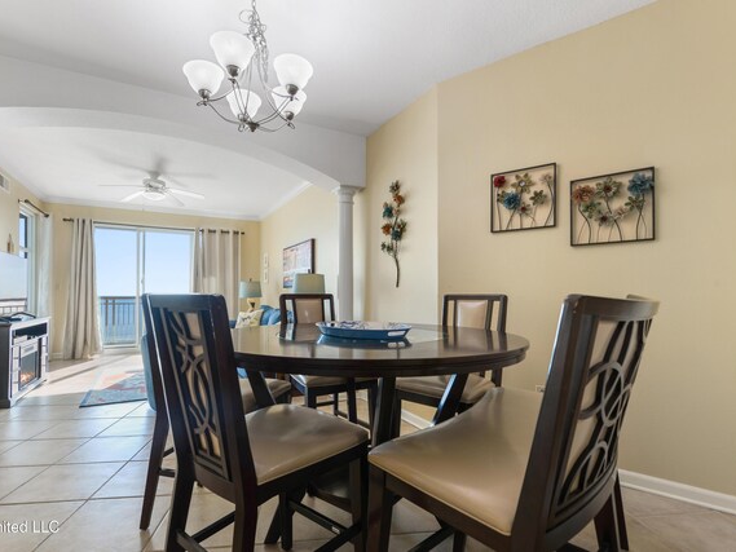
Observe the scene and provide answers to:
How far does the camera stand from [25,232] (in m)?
5.06

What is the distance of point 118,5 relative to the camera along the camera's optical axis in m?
1.87

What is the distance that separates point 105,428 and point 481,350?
289 cm

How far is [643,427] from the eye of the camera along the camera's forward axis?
6.47 ft

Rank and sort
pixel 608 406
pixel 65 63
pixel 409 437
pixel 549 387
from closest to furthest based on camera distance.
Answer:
1. pixel 549 387
2. pixel 608 406
3. pixel 409 437
4. pixel 65 63

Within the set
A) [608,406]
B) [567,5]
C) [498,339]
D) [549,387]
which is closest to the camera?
[549,387]

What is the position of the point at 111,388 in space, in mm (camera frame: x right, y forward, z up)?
(-2676, 3834, -1174)

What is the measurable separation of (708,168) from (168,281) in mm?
6881

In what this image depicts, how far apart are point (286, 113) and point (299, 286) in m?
1.96

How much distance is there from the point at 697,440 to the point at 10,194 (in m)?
6.58

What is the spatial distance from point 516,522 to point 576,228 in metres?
1.79

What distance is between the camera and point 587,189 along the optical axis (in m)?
2.08

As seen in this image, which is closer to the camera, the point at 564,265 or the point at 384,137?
the point at 564,265

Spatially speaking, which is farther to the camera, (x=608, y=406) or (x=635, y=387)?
(x=635, y=387)

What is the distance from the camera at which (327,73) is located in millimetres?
2525

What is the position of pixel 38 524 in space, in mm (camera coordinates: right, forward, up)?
(-1413, 1565, -1062)

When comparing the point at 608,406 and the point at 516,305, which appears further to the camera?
the point at 516,305

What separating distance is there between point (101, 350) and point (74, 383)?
75.0 inches

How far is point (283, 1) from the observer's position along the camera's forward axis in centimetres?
189

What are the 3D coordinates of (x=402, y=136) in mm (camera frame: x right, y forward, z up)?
(283, 3078, 1148)

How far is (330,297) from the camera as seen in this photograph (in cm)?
266

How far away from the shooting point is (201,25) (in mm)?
2037

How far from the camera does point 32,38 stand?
2.08 metres
